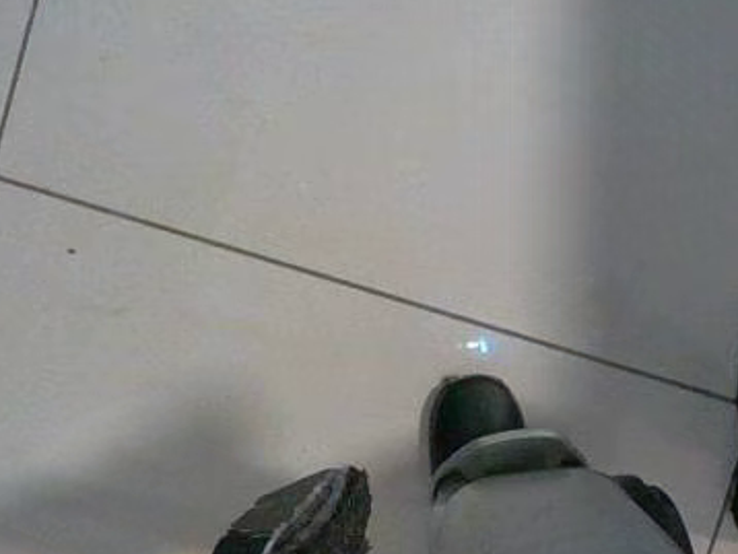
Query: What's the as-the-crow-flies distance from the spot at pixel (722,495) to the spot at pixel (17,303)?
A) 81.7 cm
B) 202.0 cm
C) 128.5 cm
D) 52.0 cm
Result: D)
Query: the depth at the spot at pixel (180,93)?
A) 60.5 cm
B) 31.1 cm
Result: A)
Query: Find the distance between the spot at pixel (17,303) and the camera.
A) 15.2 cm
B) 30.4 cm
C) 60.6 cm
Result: C)
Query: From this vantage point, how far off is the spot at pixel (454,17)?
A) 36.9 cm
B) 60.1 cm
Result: B)
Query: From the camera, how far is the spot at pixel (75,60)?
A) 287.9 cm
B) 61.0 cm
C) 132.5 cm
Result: B)
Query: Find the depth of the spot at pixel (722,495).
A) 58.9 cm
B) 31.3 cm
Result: A)
